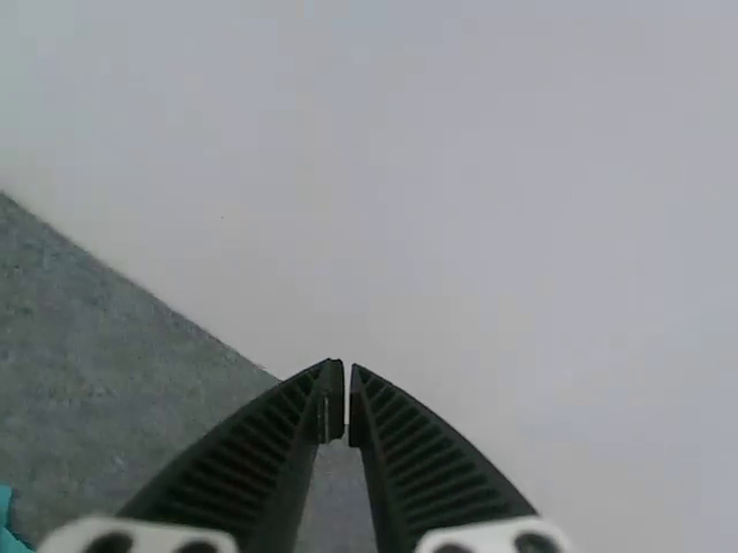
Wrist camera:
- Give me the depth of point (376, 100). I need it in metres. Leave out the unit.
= 0.438
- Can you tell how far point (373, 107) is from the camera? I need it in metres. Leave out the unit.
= 0.441
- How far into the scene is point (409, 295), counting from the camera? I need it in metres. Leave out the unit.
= 0.558
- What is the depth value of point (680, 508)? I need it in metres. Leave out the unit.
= 0.576
